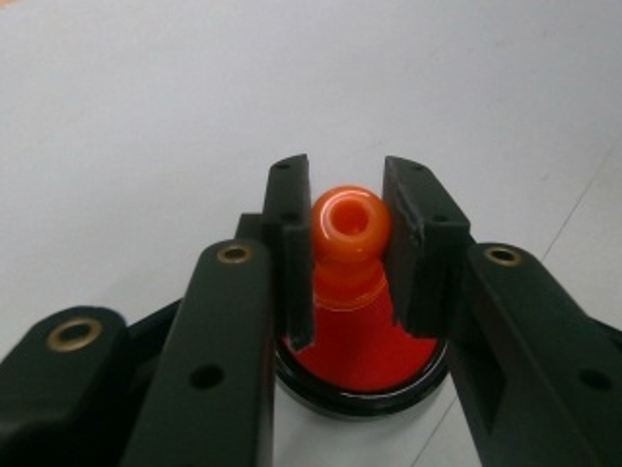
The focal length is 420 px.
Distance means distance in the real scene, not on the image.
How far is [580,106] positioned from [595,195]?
2.66 inches

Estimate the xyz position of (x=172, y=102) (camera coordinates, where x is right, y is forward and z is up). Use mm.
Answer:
(-66, 199, 62)

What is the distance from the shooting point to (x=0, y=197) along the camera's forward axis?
0.521ft

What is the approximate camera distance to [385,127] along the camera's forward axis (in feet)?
0.665

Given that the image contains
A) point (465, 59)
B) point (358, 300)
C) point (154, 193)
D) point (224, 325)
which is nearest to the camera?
point (224, 325)

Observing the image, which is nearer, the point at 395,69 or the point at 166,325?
the point at 166,325

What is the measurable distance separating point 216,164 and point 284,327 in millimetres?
112

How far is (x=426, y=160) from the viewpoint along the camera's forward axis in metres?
0.193

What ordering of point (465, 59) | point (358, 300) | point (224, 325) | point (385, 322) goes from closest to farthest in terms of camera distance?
point (224, 325) → point (358, 300) → point (385, 322) → point (465, 59)

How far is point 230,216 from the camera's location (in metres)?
0.164

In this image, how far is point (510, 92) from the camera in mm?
229

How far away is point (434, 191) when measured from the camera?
9.0cm

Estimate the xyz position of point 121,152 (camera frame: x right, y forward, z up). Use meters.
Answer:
(-0.080, 0.178, 0.034)

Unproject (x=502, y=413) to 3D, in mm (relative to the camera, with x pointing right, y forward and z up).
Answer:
(28, 61, -26)

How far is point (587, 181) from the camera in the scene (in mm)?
195

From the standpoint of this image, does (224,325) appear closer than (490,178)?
Yes

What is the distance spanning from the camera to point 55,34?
0.220m

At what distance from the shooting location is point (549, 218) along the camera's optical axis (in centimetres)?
18.0

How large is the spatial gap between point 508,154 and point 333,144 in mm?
85

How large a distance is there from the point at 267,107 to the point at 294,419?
0.140 metres

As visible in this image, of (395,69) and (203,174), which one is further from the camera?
(395,69)

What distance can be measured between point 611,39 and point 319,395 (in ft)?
1.006

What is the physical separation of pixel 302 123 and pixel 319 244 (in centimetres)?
11.4
